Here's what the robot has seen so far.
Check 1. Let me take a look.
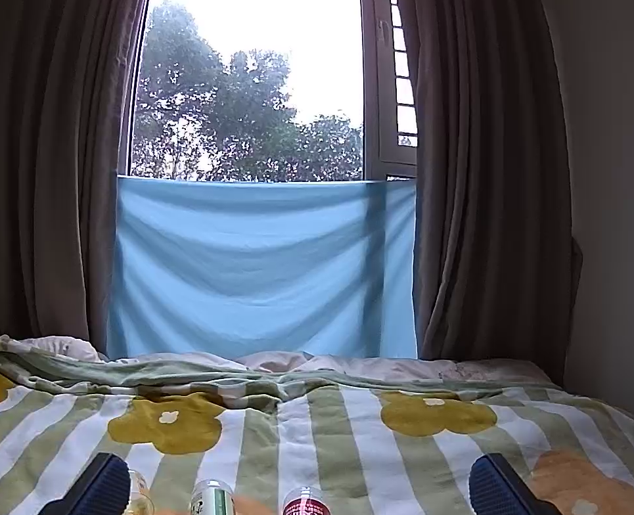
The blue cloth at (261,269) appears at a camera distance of 134 cm.
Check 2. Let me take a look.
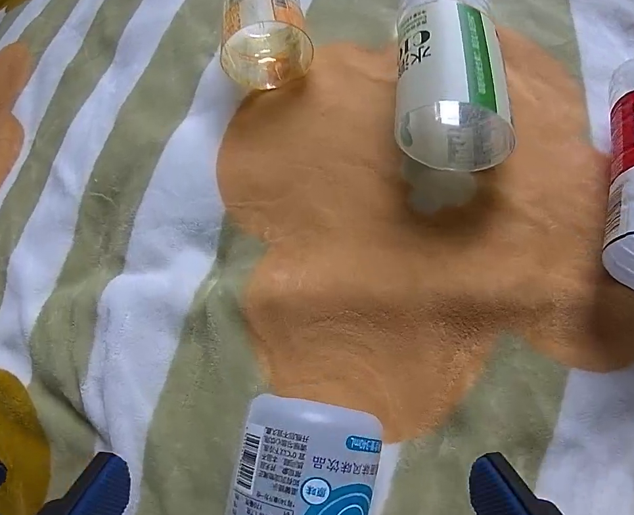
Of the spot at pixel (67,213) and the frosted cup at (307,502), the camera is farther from the spot at pixel (67,213).
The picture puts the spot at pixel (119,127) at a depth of 29 cm.
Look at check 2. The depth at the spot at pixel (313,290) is 21 cm.
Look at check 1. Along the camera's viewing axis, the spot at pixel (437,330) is 126 cm out.
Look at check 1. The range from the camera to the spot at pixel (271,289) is 135 cm.
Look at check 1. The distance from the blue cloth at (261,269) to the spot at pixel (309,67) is 79 cm.
